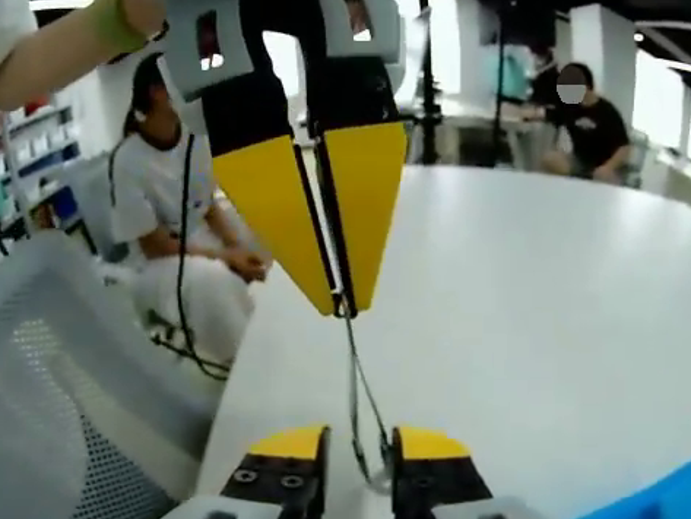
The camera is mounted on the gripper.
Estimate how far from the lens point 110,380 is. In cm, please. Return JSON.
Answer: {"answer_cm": 13}
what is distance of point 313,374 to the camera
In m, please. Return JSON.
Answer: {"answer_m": 0.20}
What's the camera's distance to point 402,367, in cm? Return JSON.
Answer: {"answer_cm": 20}
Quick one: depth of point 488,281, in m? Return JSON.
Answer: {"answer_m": 0.28}
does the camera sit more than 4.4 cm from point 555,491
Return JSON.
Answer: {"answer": true}
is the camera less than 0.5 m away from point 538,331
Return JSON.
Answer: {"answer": true}
